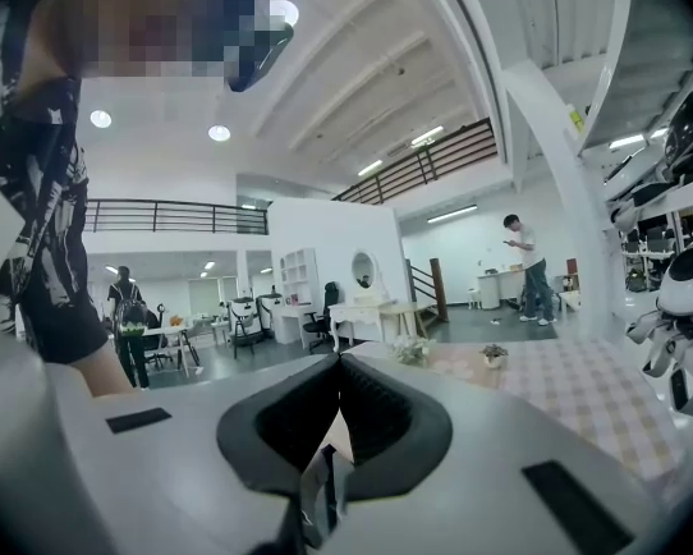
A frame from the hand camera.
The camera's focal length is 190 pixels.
**The point at (186, 339) further away than the point at (299, 118)? Write 1 for yes and 0 for no.**
0

**What's the distance between the point at (280, 331) and the point at (385, 234)? (in meters) Digits only.**
2.87

**Estimate the camera's range to the point at (385, 234). (in meters) Digits only.**
2.71

**Give the depth of the point at (335, 298) relative to the camera. (in meters) Digits only.**
3.40

**Give me the depth of the point at (279, 352). (in meters) Digits only.**
3.29

**Which is closest to the camera between the point at (376, 338) and the point at (280, 331)?**
point at (376, 338)

